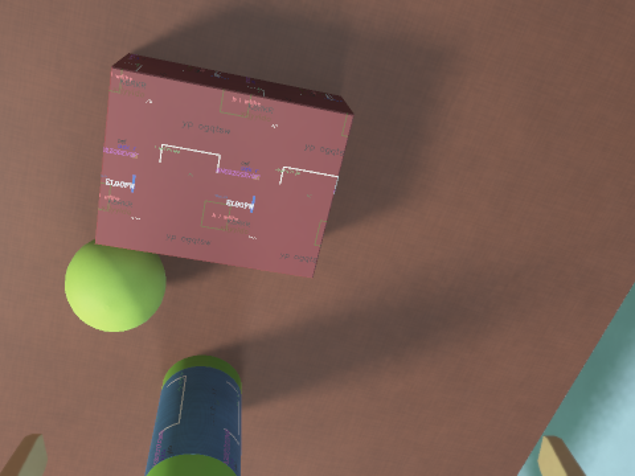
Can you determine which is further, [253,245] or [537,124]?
[537,124]

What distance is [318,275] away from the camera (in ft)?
1.53

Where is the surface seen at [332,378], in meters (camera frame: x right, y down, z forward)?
(0.012, 0.116, 0.506)

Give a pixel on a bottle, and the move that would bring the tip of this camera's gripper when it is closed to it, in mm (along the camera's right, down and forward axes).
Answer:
[197,421], offset (-76, 79, 280)

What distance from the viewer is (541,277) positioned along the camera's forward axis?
48.6cm

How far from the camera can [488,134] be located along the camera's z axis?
434 mm

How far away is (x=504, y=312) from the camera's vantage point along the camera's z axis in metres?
0.50

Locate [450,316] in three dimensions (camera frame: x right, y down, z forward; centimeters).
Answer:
(10.6, 6.3, 49.3)

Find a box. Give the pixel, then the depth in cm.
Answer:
(218, 165), 36.3 cm

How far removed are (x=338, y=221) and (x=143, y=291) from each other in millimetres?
147

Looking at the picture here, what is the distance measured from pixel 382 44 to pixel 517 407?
0.33 meters

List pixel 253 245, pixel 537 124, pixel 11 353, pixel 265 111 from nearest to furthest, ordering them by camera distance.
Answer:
1. pixel 265 111
2. pixel 253 245
3. pixel 537 124
4. pixel 11 353

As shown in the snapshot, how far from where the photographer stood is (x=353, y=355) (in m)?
0.50

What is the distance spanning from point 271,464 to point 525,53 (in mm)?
389

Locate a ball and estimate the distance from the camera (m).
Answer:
(114, 286), 0.381 m

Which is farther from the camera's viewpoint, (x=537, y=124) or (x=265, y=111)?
(x=537, y=124)

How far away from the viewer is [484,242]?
46.9 centimetres

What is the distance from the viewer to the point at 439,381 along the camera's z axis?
0.52 m

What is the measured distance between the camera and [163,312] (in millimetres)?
464

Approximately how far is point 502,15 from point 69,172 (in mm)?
306
